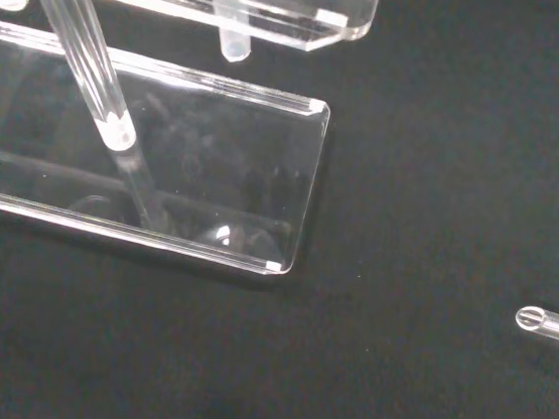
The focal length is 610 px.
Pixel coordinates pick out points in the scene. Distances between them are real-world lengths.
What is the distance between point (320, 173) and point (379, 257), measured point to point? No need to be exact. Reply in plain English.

It comes to 2 in.

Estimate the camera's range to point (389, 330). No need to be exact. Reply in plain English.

Its depth is about 11 in.

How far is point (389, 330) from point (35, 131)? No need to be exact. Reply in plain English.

Around 8 in.

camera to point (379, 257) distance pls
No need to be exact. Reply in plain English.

It's roughly 12 in from the lens.

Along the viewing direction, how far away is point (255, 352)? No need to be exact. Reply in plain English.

It's about 11 in away.

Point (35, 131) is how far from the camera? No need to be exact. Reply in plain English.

That's 12 in.

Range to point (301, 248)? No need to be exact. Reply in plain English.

Approximately 12 in.

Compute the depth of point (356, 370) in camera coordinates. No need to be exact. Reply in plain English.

Roughly 11 in from the viewpoint.

